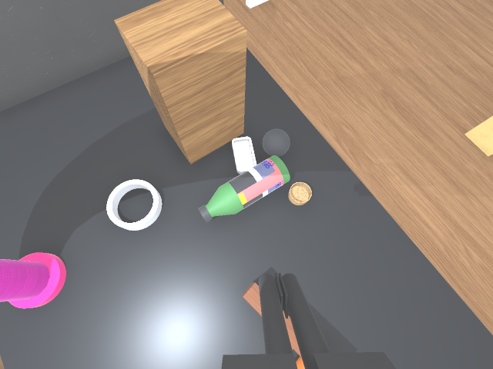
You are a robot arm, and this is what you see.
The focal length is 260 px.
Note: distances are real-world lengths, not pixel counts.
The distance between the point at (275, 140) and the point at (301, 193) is 0.119 m.
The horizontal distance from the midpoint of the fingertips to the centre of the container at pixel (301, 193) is 0.190 m.
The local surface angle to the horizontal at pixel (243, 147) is 0 deg.
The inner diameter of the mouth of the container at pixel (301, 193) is 0.040 m.
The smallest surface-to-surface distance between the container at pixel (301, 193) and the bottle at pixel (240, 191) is 0.010 m.
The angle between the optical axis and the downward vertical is 20 deg.
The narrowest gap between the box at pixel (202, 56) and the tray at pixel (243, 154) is 0.005 m.
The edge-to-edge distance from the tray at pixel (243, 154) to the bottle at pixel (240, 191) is 0.006 m.
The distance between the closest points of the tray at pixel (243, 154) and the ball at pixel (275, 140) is 0.021 m.
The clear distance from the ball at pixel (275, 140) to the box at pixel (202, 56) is 0.049 m.
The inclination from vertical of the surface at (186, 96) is 0 deg.
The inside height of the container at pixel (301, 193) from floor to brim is 0.018 m.
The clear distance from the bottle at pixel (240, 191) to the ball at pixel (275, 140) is 0.006 m.
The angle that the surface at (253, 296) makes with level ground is 0 deg.
